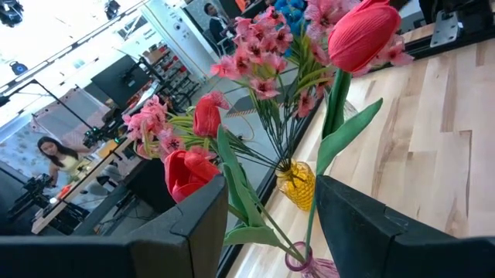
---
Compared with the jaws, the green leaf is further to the right in the image.
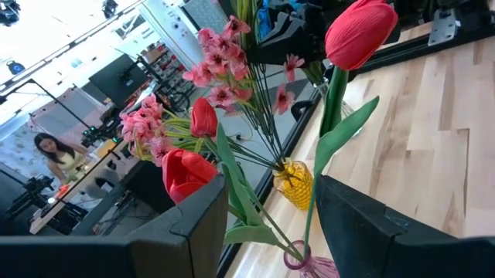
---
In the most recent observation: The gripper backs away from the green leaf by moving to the left.
